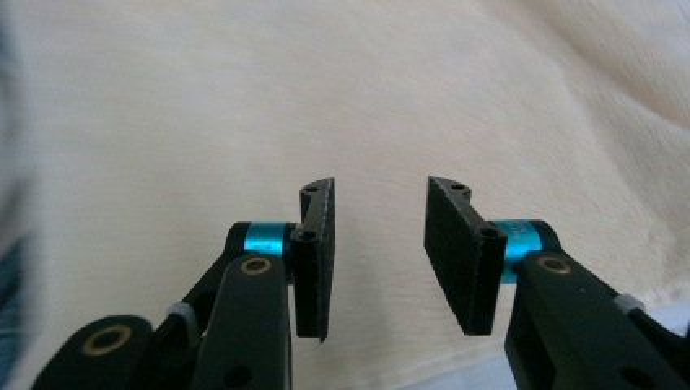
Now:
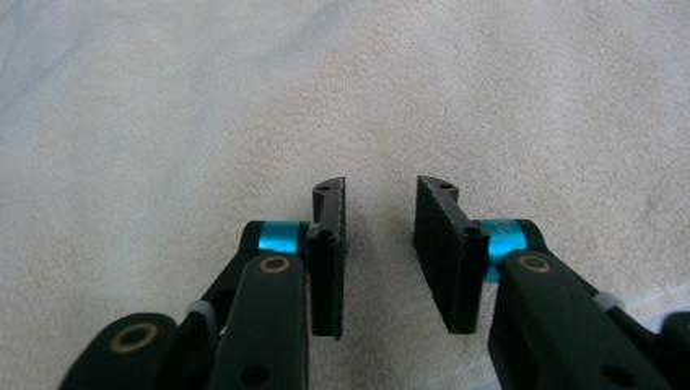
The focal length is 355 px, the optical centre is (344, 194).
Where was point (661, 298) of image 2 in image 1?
hidden
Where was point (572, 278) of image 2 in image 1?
on the gripper
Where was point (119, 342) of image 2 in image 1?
on the gripper
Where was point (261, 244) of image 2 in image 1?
on the gripper
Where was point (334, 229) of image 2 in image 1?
on the gripper
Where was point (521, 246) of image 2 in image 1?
on the gripper
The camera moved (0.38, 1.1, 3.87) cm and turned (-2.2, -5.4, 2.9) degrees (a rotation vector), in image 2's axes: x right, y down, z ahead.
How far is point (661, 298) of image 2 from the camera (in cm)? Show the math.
Same point in image 1: hidden, so can't triangulate
Depth ~ 12.7 cm
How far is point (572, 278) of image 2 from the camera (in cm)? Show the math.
Same point in image 1: it moves with the camera, so can't triangulate
Depth ~ 6.5 cm
